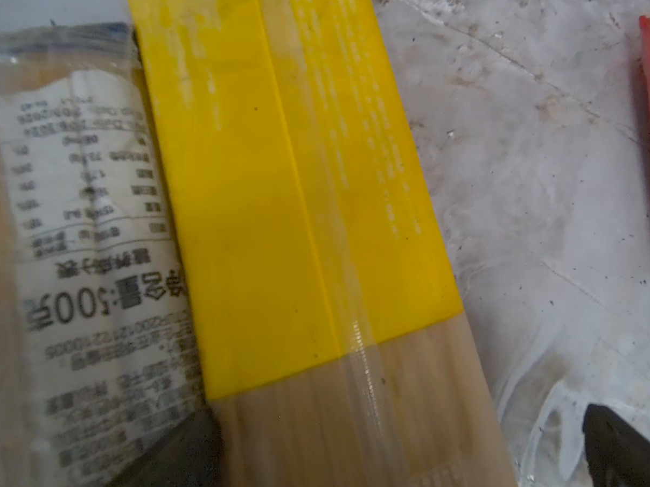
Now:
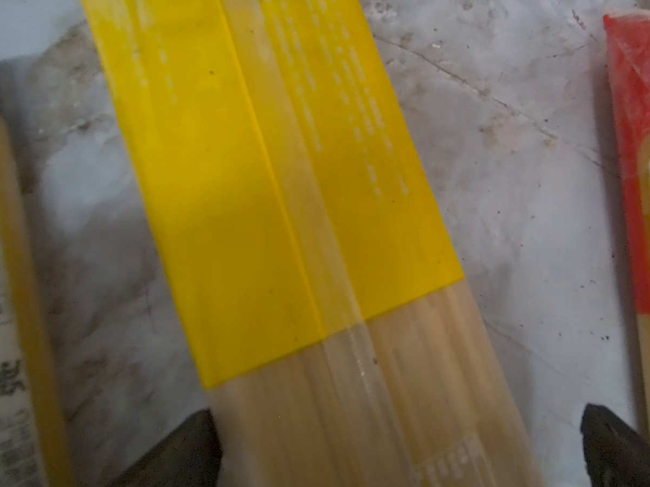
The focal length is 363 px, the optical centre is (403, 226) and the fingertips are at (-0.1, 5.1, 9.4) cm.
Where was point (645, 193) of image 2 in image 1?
out of view
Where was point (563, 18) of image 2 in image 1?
[602, 18]
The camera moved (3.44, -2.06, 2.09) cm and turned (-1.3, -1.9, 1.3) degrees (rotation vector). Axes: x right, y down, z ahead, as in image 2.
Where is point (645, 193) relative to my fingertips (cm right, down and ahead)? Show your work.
Match in image 1: out of view, so can't triangulate
Estimated depth ≈ 11.8 cm
Right of the camera = (x - centre x) × depth / focal length = (645 - 403) × 11.8 / 363 = 7.9 cm
Down from the camera = (y - centre y) × depth / focal length = (193 - 226) × 11.8 / 363 = -1.1 cm
Offset = (right, down, depth) - fingertips = (7.9, -1.1, 11.8) - (-0.1, 5.1, 9.4) = (8.0, -6.2, 2.4) cm
Would the fingertips close on that exact spot? no
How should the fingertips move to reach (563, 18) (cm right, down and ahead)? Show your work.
Match in image 1: (602, 18)
Lens distortion: small
With the camera's turn undone = (602, 18) rotated by (1.3, 1.9, -1.3) degrees = (616, -2)
Disparity in x = 616 - 563 = 53 px
Pixels from centre = 616 - 403 = 213 px
Depth = (focal length × move right - pixels from centre × move ahead) / disparity = (363 × 3.44 - 213 × 2.09) / 53 = (1248.72 - 445.17) / 53 = 803.55 / 53 = 15.2 cm
Right of the camera ≈ 6.7 cm
Down from the camera ≈ -8.2 cm
Offset = (right, down, depth) - fingertips = (6.7, -8.2, 15.2) - (-0.1, 5.1, 9.4) = (6.8, -13.3, 5.8) cm
Would the fingertips close on that exact spot? no
